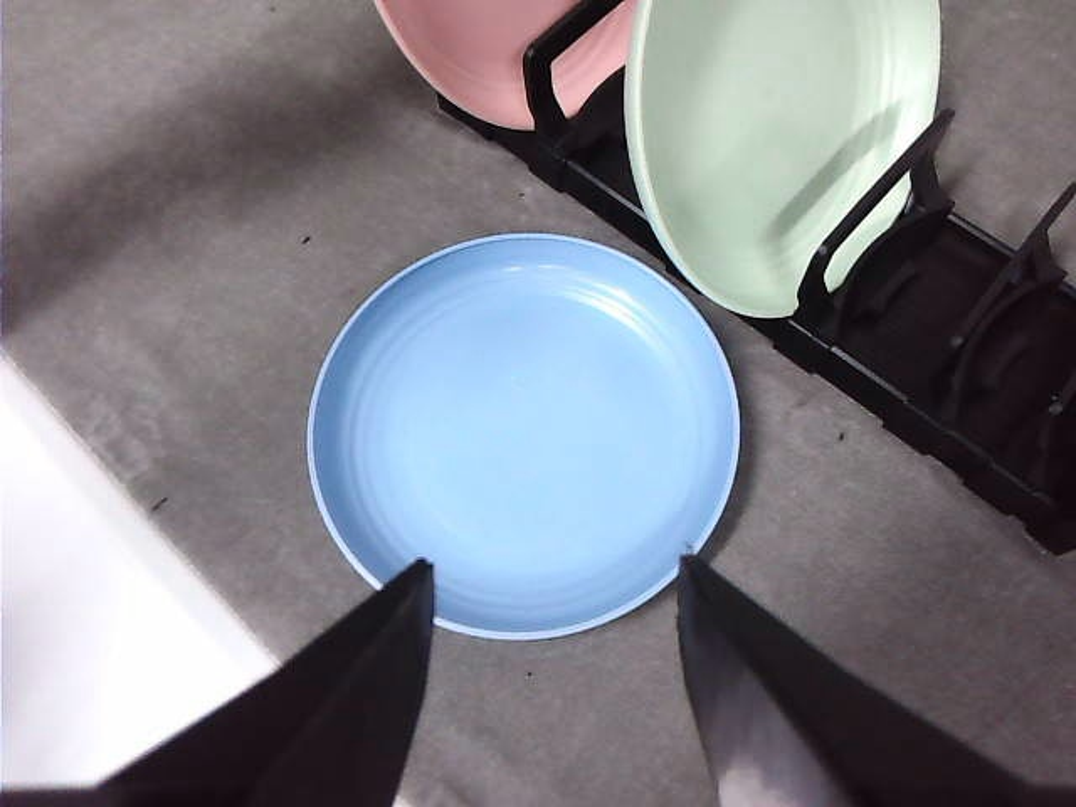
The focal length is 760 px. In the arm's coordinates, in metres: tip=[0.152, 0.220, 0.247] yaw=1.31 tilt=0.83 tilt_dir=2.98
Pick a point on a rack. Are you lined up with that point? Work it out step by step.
Rack: pixel (992, 387)
Where the gripper would land, going straight down: (600, 700)
Offset right in the image ≈ 0.188 m
Offset up in the image ≈ 0.138 m
Image right, in the arm's axes = (cos(yaw), sin(yaw)) = (cos(1.31), sin(1.31)) = (0.258, 0.966)
Image up, in the arm's axes = (-sin(yaw), cos(yaw)) = (-0.966, 0.258)
Move = offset right · image right + offset up · image up = 0.188 · (0.258, 0.966) + 0.138 · (-0.966, 0.258) = (-0.085, 0.217) m
Target = tip + move = (0.152, 0.220) + (-0.085, 0.217) = (0.067, 0.437) m
Distance to move = √((-0.085)² + 0.217²) = 0.233 m
Lined up (within 0.02 m)? 0.233 ≥ 0.02, so no
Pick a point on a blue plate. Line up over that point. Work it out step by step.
Blue plate: pixel (523, 437)
Where the gripper would land, going straight down: (600, 700)
Offset right in the image ≈ -0.036 m
Offset up in the image ≈ 0.118 m
Image right, in the arm's axes = (cos(yaw), sin(yaw)) = (cos(1.31), sin(1.31)) = (0.258, 0.966)
Image up, in the arm's axes = (-sin(yaw), cos(yaw)) = (-0.966, 0.258)
Move = offset right · image right + offset up · image up = -0.036 · (0.258, 0.966) + 0.118 · (-0.966, 0.258) = (-0.123, -0.004) m
Target = tip + move = (0.152, 0.220) + (-0.123, -0.004) = (0.029, 0.216) m
Distance to move = √((-0.123)² + (-0.004)²) = 0.123 m
Lined up before moving (within 0.02 m)? 0.123 ≥ 0.02, so no
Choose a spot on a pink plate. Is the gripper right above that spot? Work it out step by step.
Pink plate: pixel (479, 51)
Where the gripper would land, going straight down: (600, 700)
Offset right in the image ≈ -0.056 m
Offset up in the image ≈ 0.316 m
Image right, in the arm's axes = (cos(yaw), sin(yaw)) = (cos(1.31), sin(1.31)) = (0.258, 0.966)
Image up, in the arm's axes = (-sin(yaw), cos(yaw)) = (-0.966, 0.258)
Move = offset right · image right + offset up · image up = -0.056 · (0.258, 0.966) + 0.316 · (-0.966, 0.258) = (-0.320, 0.027) m
Target = tip + move = (0.152, 0.220) + (-0.320, 0.027) = (-0.168, 0.247) m
Distance to move = √((-0.320)² + 0.027²) = 0.321 m
Lined up (within 0.02 m)? 0.321 ≥ 0.02, so no
